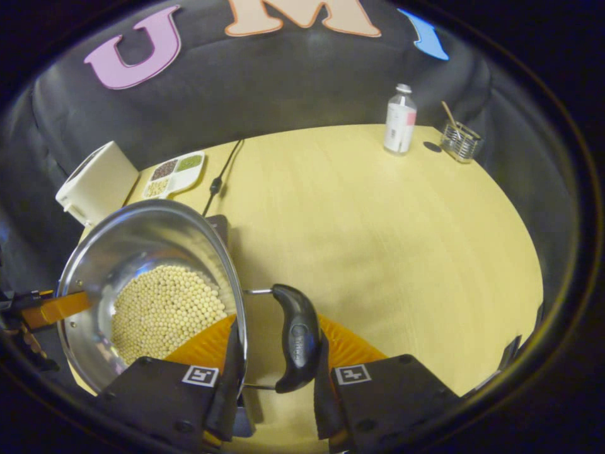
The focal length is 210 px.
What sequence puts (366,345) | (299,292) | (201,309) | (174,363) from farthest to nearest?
(201,309), (299,292), (366,345), (174,363)

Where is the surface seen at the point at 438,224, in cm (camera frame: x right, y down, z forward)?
(24.3, -0.7, 30.3)

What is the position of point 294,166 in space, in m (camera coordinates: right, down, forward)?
(-0.014, -0.141, 0.404)

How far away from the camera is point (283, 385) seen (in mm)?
82

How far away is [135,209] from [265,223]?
199mm

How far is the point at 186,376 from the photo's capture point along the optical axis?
48mm

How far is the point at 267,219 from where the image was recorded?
0.328 metres

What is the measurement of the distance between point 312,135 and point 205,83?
1.019 ft

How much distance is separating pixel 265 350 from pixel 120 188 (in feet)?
1.767

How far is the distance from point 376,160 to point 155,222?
42.5 cm

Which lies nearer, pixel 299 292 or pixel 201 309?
pixel 299 292

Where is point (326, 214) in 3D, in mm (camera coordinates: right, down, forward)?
(39, -24, 327)

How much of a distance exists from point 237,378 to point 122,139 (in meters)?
0.623

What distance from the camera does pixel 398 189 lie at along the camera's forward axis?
0.352 metres

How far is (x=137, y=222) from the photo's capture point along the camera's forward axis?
170 millimetres

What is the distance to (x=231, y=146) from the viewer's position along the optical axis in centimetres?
47.8

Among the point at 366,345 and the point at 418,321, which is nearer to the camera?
the point at 366,345

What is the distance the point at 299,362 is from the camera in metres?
0.087

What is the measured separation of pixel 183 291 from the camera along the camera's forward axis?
7.29 inches

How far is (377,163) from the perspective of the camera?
39.9 cm

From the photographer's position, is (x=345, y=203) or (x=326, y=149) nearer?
(x=345, y=203)

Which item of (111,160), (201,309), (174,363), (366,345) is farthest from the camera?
(111,160)
